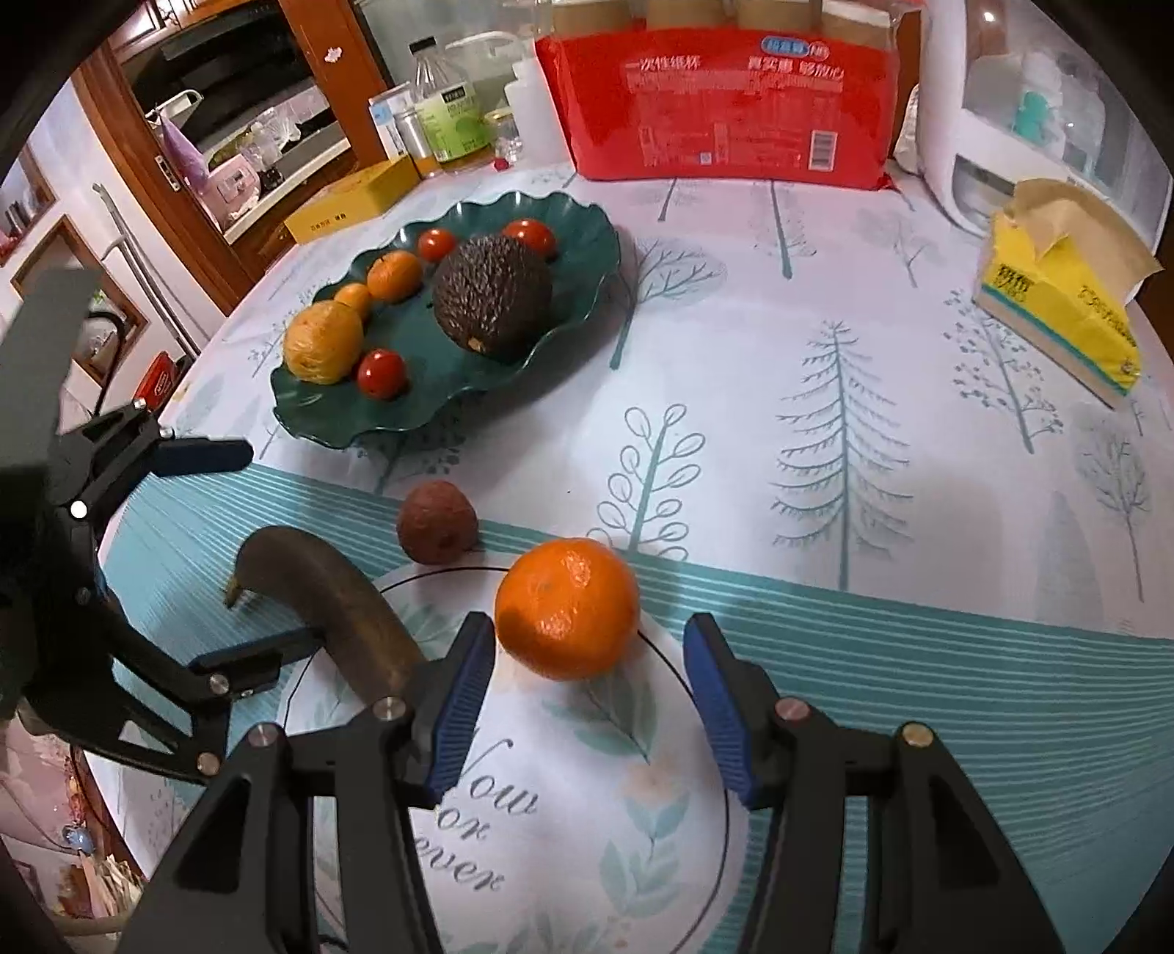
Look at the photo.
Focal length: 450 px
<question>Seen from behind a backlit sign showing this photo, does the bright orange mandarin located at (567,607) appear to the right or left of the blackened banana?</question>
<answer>left</answer>
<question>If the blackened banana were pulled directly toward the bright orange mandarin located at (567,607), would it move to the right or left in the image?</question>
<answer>right</answer>
